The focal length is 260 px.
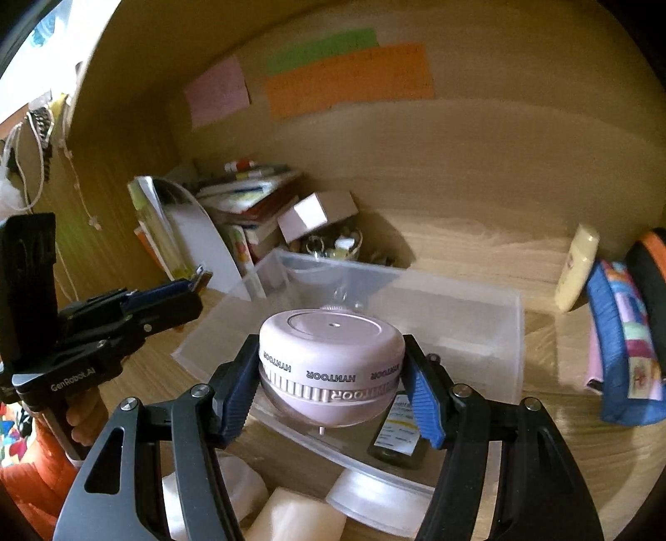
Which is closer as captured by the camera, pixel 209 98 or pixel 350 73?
pixel 350 73

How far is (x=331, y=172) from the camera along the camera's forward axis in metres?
0.312

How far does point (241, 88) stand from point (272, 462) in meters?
0.442

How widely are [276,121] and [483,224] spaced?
0.292 meters

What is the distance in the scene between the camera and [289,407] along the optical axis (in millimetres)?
84

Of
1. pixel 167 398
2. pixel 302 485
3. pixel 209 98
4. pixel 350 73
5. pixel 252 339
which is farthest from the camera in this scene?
pixel 209 98

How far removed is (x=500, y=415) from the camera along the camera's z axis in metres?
0.061

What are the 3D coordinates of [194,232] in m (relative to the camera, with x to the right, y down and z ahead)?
(-0.186, -0.061, 0.320)

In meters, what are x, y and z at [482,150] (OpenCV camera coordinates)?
(0.157, -0.129, 0.206)

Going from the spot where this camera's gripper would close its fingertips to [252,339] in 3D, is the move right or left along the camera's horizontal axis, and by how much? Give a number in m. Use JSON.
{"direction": "left", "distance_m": 0.035}

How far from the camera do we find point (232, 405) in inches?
2.83

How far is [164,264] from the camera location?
350 millimetres

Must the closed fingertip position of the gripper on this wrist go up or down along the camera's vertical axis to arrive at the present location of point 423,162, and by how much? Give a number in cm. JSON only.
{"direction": "up", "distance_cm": 16.2}

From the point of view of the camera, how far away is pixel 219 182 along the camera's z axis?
0.336 metres

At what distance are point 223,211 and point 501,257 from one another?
1.111 ft

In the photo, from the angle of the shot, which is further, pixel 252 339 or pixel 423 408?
pixel 252 339

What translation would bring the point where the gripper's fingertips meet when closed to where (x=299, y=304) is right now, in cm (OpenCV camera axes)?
(-3.9, 0.0, 20.3)

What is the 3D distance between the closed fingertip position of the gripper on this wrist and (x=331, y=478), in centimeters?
12.7

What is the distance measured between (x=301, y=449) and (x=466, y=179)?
0.311 m

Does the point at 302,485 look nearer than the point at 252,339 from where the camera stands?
No

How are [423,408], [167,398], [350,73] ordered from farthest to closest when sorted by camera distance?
[167,398], [350,73], [423,408]

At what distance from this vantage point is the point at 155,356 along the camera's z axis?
30.2 cm

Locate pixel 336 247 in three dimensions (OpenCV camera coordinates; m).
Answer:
(0.009, -0.034, 0.301)

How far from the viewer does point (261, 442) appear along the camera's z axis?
19.2cm

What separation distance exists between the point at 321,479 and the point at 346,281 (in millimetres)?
189

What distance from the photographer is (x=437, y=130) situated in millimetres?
218

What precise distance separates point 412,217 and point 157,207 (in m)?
0.311
